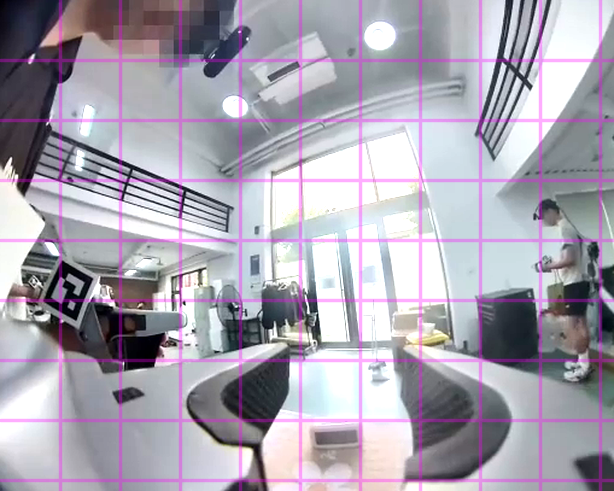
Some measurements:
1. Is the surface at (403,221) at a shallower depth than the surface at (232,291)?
Yep
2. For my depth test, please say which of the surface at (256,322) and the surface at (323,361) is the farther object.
The surface at (256,322)
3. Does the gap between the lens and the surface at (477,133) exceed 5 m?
Nope
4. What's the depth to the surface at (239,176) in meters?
5.2 m
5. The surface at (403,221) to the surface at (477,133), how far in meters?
2.2 m
